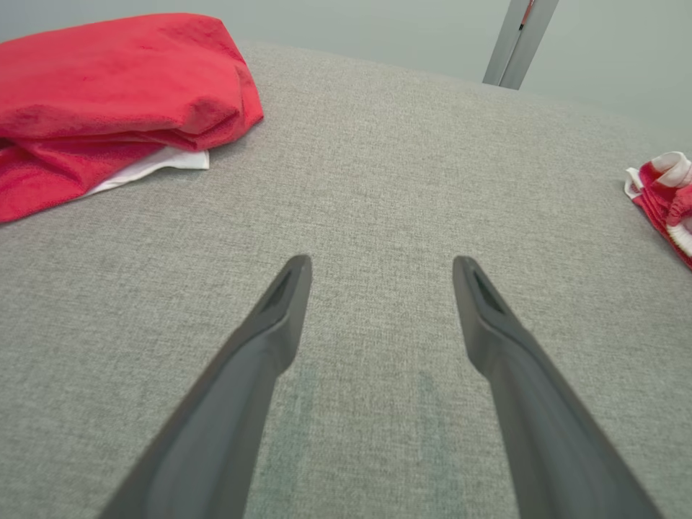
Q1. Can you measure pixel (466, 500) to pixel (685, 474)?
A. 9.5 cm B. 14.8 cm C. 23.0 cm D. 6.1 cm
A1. A. 9.5 cm

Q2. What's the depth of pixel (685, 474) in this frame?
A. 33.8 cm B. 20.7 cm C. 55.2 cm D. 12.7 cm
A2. D. 12.7 cm

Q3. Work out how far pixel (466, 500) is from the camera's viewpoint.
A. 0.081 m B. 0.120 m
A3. B. 0.120 m

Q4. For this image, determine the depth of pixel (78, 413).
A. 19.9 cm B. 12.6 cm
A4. B. 12.6 cm

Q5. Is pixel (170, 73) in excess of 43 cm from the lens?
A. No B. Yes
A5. A. No

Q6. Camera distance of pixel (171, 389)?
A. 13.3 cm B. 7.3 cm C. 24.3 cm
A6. A. 13.3 cm

